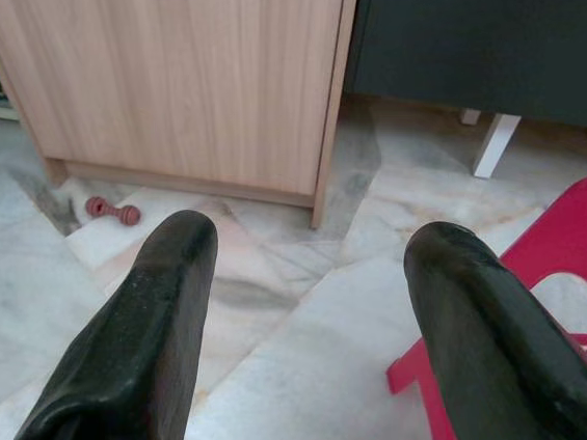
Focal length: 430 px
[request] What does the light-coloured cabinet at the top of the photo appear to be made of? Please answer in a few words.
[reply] Wood or wood-effect board
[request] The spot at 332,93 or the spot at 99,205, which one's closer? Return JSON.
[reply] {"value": "spot at 332,93"}
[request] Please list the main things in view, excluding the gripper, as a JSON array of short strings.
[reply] ["wooden cabinet", "dark furniture with white legs", "reddish dumbbell-shaped object", "bright pink-red plastic stool or chair", "marble-patterned floor"]
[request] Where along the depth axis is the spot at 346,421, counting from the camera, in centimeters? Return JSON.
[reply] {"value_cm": 59}
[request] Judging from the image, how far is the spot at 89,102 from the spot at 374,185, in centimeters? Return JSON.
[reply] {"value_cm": 59}
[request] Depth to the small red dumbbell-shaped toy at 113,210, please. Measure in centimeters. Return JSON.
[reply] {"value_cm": 82}
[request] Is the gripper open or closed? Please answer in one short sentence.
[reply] The gripper is open.
